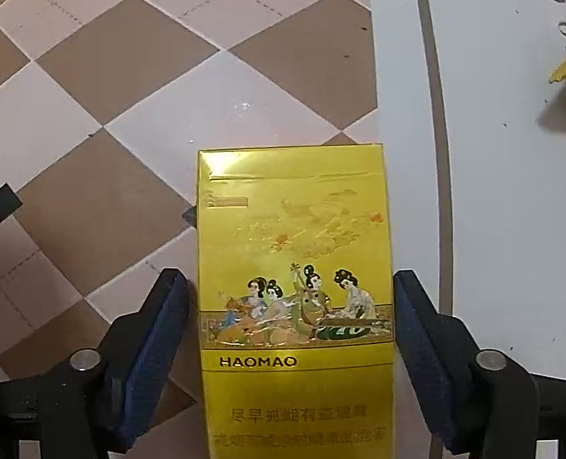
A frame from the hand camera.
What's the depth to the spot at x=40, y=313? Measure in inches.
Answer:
5.0 in from the camera.
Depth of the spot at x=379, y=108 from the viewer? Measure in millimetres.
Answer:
Roughly 134 mm from the viewpoint.
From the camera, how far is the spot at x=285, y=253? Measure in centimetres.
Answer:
It's roughly 11.1 cm from the lens.
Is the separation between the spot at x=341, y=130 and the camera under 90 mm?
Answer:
No.
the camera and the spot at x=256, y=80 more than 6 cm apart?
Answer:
Yes.
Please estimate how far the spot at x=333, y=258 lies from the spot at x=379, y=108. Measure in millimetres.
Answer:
Around 57 mm.
